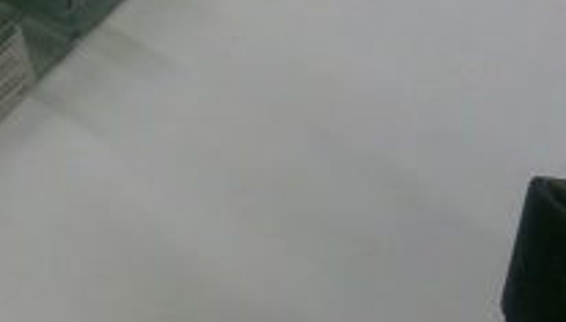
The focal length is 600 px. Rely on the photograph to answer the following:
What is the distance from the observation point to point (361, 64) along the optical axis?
22.6 cm

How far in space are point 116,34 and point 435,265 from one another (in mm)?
139

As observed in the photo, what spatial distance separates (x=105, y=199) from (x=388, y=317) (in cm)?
9.0

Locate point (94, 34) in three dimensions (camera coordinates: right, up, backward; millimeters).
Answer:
(-71, 48, -223)

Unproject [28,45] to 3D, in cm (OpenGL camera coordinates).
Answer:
(-8.3, 3.8, -18.8)

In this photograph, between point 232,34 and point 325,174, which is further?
point 232,34

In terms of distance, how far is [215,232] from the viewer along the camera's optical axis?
17.8cm

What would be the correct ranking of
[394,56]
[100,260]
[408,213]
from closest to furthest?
[100,260]
[408,213]
[394,56]

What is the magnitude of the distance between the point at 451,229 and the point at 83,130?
0.120 metres

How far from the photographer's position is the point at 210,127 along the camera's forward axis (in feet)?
0.662

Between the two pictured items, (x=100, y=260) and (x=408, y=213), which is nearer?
(x=100, y=260)

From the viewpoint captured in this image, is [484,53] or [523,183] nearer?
[523,183]

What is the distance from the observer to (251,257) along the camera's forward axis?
0.174 m

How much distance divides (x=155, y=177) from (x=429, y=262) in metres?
0.086

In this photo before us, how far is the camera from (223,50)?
224 millimetres

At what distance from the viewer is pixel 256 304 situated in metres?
0.166

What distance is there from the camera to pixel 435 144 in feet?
0.675

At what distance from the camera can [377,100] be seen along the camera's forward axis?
21.6 centimetres

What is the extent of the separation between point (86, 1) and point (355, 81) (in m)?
0.099

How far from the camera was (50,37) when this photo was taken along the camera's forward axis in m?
0.197

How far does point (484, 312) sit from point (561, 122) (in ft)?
0.252

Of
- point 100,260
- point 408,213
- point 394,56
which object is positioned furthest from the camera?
point 394,56

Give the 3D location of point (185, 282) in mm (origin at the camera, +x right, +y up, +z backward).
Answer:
(-28, -34, -167)
